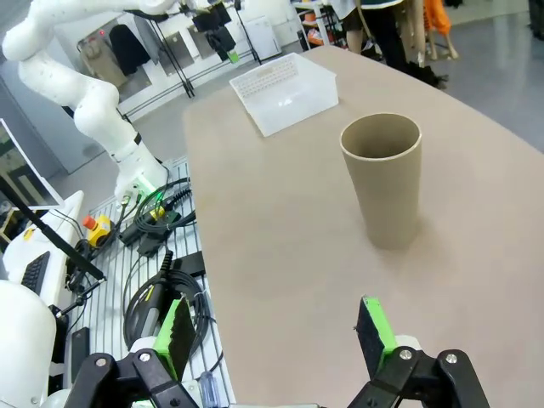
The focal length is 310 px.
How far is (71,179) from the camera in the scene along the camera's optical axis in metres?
3.39

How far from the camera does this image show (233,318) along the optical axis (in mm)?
395

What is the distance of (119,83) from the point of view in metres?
3.33

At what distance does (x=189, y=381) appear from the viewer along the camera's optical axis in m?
0.49

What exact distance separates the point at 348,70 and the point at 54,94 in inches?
32.20

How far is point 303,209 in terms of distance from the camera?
0.49 metres

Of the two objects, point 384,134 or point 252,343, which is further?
point 252,343

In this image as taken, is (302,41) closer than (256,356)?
No

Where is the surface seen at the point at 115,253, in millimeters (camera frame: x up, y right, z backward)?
(-115, -470, -824)

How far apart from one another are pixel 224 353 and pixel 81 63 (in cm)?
401.5

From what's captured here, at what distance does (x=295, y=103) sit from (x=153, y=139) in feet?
9.26

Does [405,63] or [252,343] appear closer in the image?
[252,343]

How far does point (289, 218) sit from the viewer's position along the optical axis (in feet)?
1.59

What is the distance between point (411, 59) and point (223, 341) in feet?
8.39

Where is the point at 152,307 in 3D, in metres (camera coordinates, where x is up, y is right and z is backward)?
(-0.190, -0.249, -0.581)

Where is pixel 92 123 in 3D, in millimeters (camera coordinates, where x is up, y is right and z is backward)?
(240, -479, -690)

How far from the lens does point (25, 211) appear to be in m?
0.48

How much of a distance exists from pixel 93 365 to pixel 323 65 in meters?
0.97

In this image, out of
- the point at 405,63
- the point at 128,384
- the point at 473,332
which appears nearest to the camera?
the point at 128,384

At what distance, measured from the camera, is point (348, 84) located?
2.392ft

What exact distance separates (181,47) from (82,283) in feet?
11.79

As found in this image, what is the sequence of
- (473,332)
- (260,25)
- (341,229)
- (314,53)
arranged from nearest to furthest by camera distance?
1. (473,332)
2. (341,229)
3. (314,53)
4. (260,25)

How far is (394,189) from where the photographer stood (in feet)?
0.98
